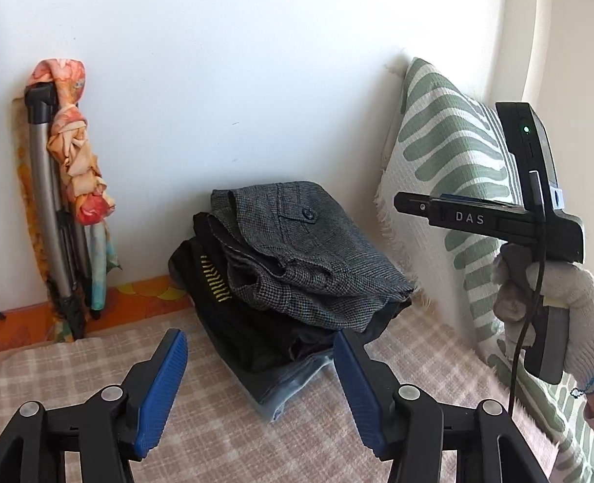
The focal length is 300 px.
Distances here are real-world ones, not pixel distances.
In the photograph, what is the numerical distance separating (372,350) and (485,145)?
1.522 feet

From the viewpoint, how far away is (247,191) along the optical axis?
1.299 ft

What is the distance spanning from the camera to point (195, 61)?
296 millimetres

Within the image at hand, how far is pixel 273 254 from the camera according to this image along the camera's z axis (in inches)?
12.07

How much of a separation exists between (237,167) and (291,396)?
31.6 centimetres

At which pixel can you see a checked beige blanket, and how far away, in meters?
(218, 469), 0.221 meters

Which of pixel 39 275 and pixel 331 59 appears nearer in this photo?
pixel 39 275

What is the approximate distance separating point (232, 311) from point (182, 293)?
15.2cm

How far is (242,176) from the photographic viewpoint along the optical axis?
0.434m

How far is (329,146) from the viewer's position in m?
0.507

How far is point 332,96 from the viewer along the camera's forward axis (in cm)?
45.0

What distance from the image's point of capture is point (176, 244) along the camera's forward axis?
42.6cm

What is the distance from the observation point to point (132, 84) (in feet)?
0.875

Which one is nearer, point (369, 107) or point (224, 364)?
point (224, 364)

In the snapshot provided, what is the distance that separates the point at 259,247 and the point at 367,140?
1.170 feet

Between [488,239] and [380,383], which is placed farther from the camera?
[488,239]

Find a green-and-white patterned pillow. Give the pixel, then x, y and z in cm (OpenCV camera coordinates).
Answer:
(447, 186), at (27.0, -9.9, 48.2)

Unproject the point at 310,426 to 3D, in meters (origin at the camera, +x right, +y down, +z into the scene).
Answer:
(0.021, 0.203, 0.288)

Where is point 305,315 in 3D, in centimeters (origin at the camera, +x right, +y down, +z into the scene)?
(0.9, 6.9, 27.7)
